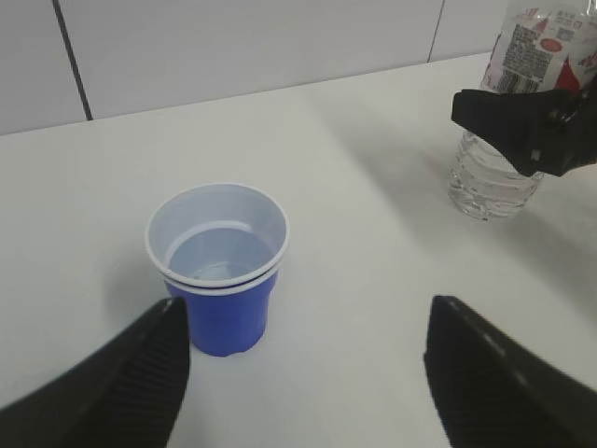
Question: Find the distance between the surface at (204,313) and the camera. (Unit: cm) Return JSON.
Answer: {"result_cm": 23.8}

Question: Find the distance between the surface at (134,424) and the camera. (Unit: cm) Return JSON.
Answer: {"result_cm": 8.6}

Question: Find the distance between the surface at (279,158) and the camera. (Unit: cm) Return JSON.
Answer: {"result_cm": 42.2}

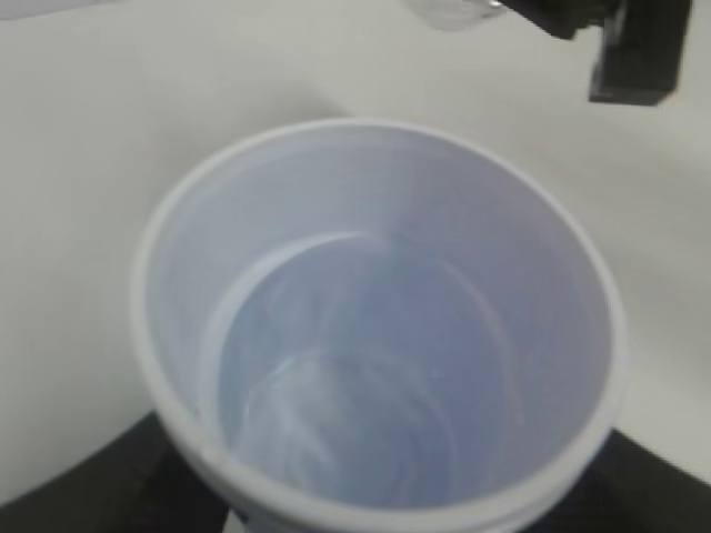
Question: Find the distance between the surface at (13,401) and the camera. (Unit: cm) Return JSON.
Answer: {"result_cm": 19.6}

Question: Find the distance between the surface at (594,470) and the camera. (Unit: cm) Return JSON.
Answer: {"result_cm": 7.4}

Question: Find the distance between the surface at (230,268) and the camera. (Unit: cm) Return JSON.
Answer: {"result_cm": 11.3}

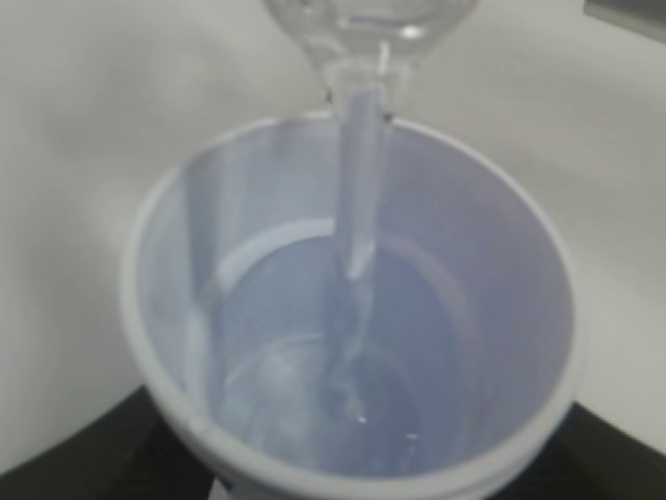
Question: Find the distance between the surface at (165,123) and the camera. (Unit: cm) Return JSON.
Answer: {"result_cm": 27.3}

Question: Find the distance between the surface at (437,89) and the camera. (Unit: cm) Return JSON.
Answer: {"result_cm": 30.3}

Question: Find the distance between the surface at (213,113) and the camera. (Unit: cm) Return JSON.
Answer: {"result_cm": 28.0}

